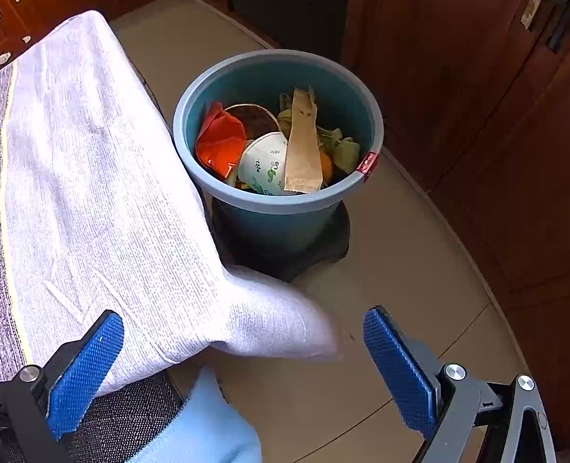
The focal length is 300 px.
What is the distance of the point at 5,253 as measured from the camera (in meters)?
0.180

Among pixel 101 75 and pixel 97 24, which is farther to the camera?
pixel 97 24

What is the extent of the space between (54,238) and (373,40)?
2.103ft

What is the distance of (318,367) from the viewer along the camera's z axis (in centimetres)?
60.6

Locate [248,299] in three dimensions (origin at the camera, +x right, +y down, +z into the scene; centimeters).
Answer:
(-2.5, 4.7, 20.0)

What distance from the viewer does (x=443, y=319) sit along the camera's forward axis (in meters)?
0.638

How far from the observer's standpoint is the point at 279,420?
561mm

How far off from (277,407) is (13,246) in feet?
1.944

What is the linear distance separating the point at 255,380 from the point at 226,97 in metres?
0.562

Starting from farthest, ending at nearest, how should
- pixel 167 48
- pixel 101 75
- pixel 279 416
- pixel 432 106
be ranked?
pixel 167 48 → pixel 279 416 → pixel 432 106 → pixel 101 75

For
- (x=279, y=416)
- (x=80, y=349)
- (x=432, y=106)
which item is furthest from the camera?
(x=279, y=416)

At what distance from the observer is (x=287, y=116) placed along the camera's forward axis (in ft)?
1.180

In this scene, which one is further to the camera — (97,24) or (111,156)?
(97,24)

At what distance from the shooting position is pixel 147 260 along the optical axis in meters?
0.185

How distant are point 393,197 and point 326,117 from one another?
42.3 cm

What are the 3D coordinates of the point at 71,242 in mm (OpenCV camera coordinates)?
(-166, 9, 187)

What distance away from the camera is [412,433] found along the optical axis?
548 millimetres

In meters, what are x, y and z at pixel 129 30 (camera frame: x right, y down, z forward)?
(-0.703, -0.973, 1.015)

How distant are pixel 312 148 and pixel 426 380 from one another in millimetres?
277

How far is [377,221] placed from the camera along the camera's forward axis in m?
0.717

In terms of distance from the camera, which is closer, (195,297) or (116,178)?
(195,297)

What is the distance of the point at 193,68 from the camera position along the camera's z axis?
897 millimetres

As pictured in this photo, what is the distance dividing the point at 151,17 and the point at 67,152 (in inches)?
52.84
